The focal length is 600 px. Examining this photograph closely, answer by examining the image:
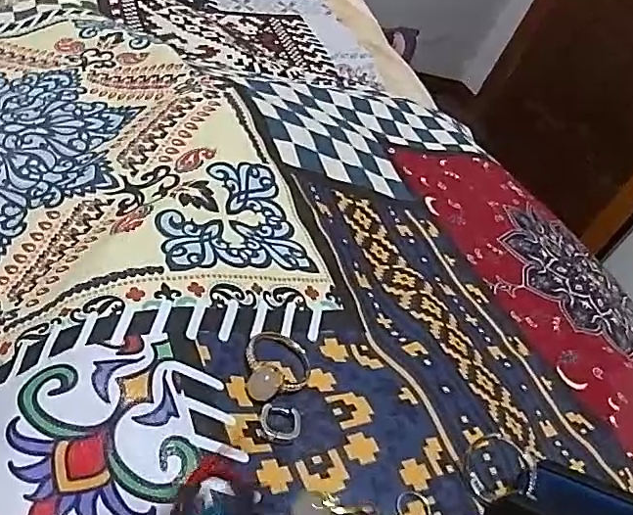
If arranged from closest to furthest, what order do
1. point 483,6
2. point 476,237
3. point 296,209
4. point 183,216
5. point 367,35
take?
point 183,216
point 296,209
point 476,237
point 367,35
point 483,6

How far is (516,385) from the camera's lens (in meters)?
0.207

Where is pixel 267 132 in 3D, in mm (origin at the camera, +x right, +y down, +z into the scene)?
(-19, -52, 245)

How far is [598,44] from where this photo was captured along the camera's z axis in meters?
1.740

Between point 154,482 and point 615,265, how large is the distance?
1295 mm

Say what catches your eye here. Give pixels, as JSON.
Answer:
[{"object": "small silver ring", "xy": [278, 418]}]

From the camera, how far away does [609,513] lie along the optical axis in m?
0.128

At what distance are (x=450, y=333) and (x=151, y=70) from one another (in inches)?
7.11

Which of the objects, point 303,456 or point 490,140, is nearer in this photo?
point 303,456

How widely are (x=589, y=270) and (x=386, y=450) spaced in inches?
9.13

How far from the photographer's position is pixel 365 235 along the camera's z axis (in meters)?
0.244

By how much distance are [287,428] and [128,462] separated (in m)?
0.042

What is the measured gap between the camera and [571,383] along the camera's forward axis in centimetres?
22.4

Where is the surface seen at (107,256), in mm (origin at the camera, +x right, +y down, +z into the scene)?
(-61, -1, 169)

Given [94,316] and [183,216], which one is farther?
[183,216]

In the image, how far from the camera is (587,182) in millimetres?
1808

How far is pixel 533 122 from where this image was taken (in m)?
1.977

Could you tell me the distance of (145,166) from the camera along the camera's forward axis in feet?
0.702
